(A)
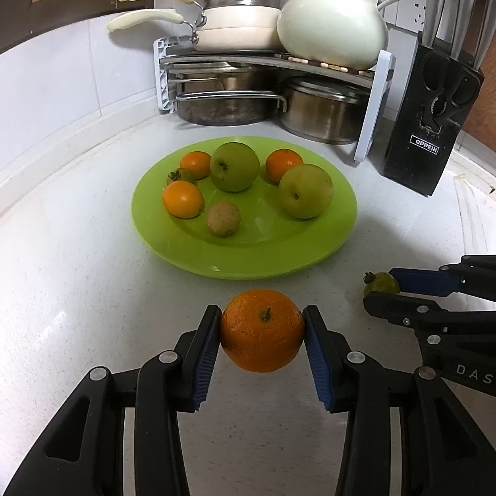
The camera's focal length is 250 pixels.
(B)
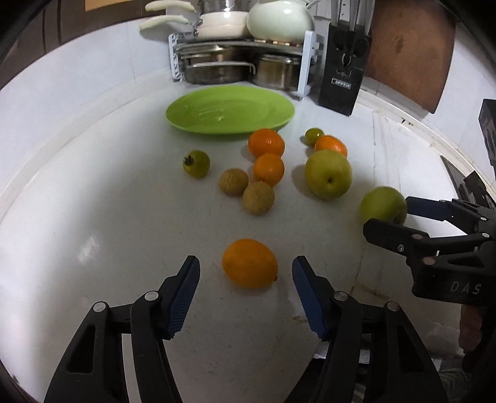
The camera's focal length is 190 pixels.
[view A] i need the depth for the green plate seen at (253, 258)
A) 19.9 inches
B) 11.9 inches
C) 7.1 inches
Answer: C
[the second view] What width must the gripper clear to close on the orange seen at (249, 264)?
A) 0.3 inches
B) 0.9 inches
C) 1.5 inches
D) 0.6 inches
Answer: C
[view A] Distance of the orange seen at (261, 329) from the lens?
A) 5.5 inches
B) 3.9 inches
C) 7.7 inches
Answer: B
